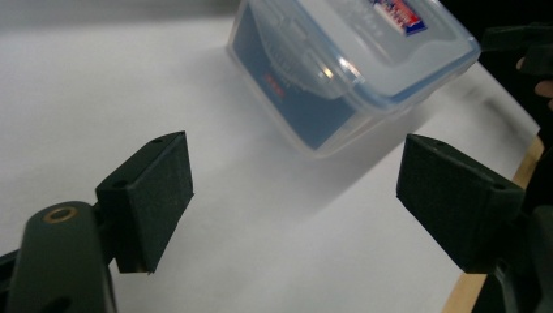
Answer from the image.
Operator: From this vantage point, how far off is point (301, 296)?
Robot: approximately 5.6 inches
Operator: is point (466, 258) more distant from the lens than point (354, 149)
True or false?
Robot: false
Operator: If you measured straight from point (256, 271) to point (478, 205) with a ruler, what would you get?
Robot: approximately 4.0 inches
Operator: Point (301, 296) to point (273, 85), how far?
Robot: approximately 4.9 inches
